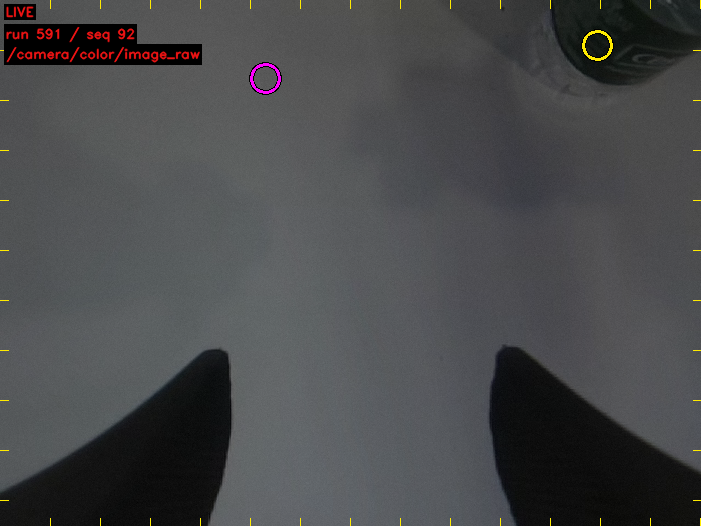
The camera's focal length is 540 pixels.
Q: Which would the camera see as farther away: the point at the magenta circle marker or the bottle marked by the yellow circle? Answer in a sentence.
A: It's the point at the magenta circle marker.
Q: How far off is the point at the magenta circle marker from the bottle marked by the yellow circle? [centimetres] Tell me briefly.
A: roughly 14.5 centimetres
